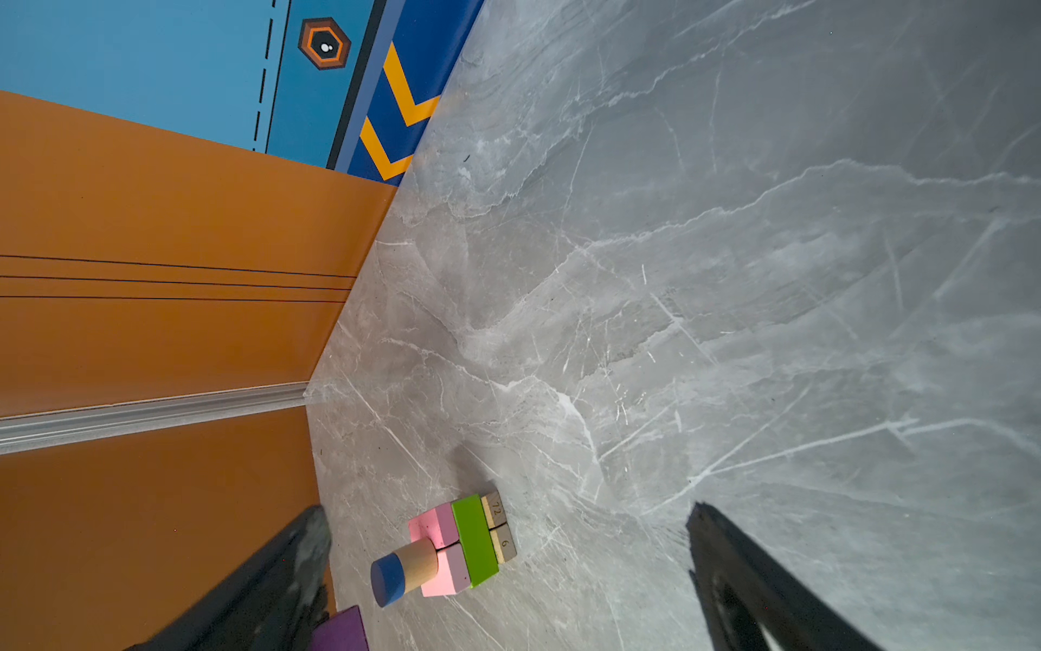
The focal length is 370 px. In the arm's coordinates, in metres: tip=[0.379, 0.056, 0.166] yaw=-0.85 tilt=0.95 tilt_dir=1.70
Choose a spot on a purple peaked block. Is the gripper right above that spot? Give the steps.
Purple peaked block: pixel (340, 631)
Spot straight below the gripper: (722, 417)
Error right in the image ≈ -0.179 m
Error up in the image ≈ -0.139 m
Image right, in the arm's axes = (cos(yaw), sin(yaw)) = (cos(-0.85), sin(-0.85)) = (0.660, -0.751)
Image up, in the arm's axes = (-sin(yaw), cos(yaw)) = (0.751, 0.660)
Move = error right * image right + error up * image up = -0.179 * (0.660, -0.751) + (-0.139) * (0.751, 0.660) = (-0.223, 0.043) m
Goal = tip + move = (0.379, 0.056) + (-0.223, 0.043) = (0.156, 0.099) m
Distance to move = sqrt((-0.223)^2 + 0.043^2) = 0.227 m
Lined up (within 0.02 m)? 0.227 >= 0.02, so no
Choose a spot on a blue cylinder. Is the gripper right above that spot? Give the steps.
Blue cylinder: pixel (388, 581)
Spot straight below the gripper: (722, 417)
Error right in the image ≈ -0.195 m
Error up in the image ≈ -0.134 m
Image right, in the arm's axes = (cos(yaw), sin(yaw)) = (cos(-0.85), sin(-0.85)) = (0.660, -0.751)
Image up, in the arm's axes = (-sin(yaw), cos(yaw)) = (0.751, 0.660)
Move = error right * image right + error up * image up = -0.195 * (0.660, -0.751) + (-0.134) * (0.751, 0.660) = (-0.229, 0.058) m
Goal = tip + move = (0.379, 0.056) + (-0.229, 0.058) = (0.150, 0.114) m
Distance to move = sqrt((-0.229)^2 + 0.058^2) = 0.236 m
Lined up (within 0.02 m)? 0.236 >= 0.02, so no
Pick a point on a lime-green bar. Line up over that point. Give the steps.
Lime-green bar: pixel (475, 540)
Spot straight below the gripper: (722, 417)
Error right in the image ≈ -0.180 m
Error up in the image ≈ -0.125 m
Image right, in the arm's axes = (cos(yaw), sin(yaw)) = (cos(-0.85), sin(-0.85)) = (0.660, -0.751)
Image up, in the arm's axes = (-sin(yaw), cos(yaw)) = (0.751, 0.660)
Move = error right * image right + error up * image up = -0.180 * (0.660, -0.751) + (-0.125) * (0.751, 0.660) = (-0.213, 0.053) m
Goal = tip + move = (0.379, 0.056) + (-0.213, 0.053) = (0.166, 0.109) m
Distance to move = sqrt((-0.213)^2 + 0.053^2) = 0.219 m
Lined up to begin with (within 0.02 m)? 0.219 >= 0.02, so no
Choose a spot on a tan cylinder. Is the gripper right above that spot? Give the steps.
Tan cylinder: pixel (422, 559)
Spot straight below the gripper: (722, 417)
Error right in the image ≈ -0.196 m
Error up in the image ≈ -0.130 m
Image right, in the arm's axes = (cos(yaw), sin(yaw)) = (cos(-0.85), sin(-0.85)) = (0.660, -0.751)
Image up, in the arm's axes = (-sin(yaw), cos(yaw)) = (0.751, 0.660)
Move = error right * image right + error up * image up = -0.196 * (0.660, -0.751) + (-0.130) * (0.751, 0.660) = (-0.227, 0.061) m
Goal = tip + move = (0.379, 0.056) + (-0.227, 0.061) = (0.152, 0.117) m
Distance to move = sqrt((-0.227)^2 + 0.061^2) = 0.235 m
Lined up (within 0.02 m)? 0.235 >= 0.02, so no
